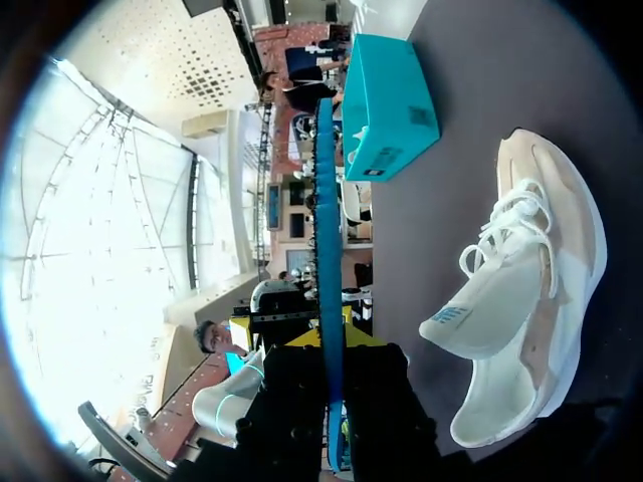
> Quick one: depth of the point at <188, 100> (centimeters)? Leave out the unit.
489.6
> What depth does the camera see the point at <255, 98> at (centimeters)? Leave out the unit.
558.1
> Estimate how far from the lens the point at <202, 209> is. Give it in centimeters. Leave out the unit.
706.7
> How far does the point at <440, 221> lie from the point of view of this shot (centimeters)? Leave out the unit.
36.4
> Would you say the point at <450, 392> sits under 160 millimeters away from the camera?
No.
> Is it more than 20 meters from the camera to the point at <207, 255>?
No.
